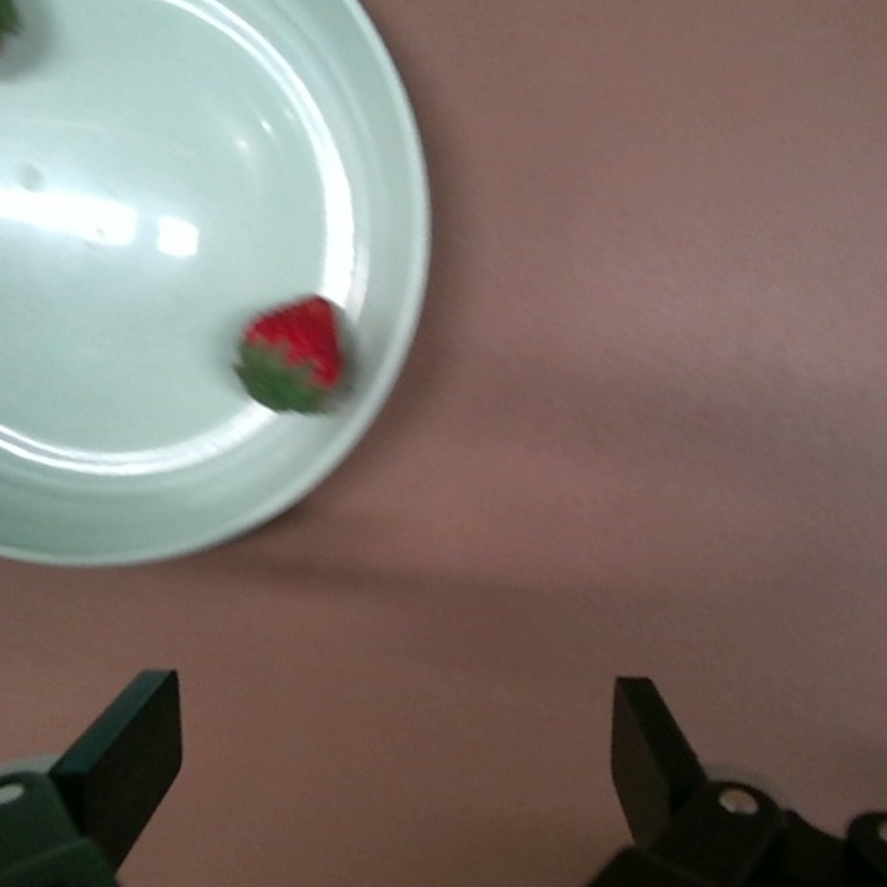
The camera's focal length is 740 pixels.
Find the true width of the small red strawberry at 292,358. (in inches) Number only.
1

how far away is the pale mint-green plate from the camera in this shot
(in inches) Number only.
9

